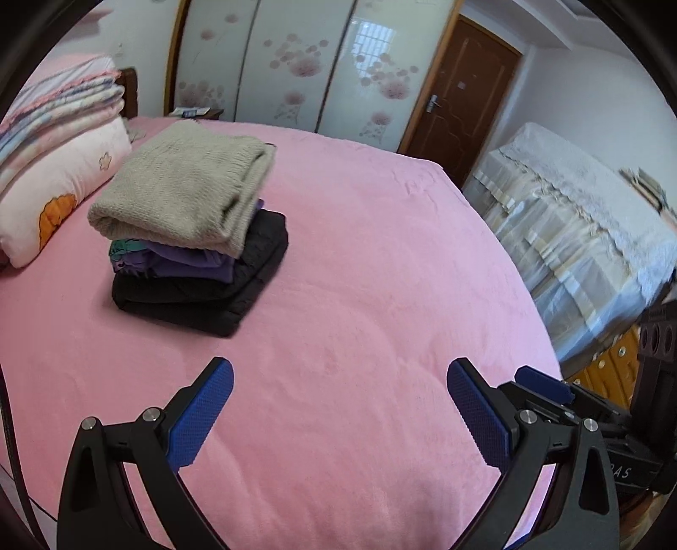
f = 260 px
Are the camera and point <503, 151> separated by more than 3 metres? Nope
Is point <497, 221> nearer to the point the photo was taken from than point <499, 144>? Yep
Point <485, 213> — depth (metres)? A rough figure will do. 1.5 metres
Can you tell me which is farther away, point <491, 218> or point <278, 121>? Point <278, 121>
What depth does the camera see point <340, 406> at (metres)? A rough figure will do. 0.3 metres
